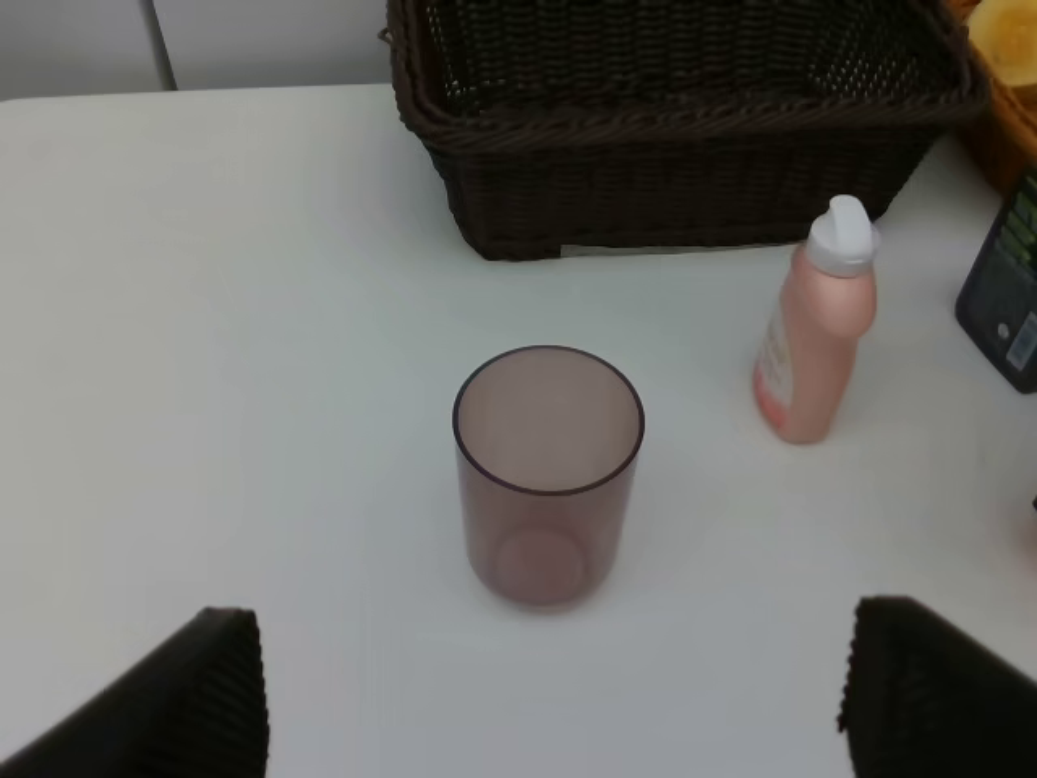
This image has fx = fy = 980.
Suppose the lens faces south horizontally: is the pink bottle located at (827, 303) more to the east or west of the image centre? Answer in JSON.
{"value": "west"}

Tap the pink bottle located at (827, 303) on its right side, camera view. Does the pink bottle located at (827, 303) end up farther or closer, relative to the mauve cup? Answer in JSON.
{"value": "closer"}

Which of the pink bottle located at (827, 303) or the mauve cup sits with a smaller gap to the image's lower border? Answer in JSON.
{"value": "the mauve cup"}

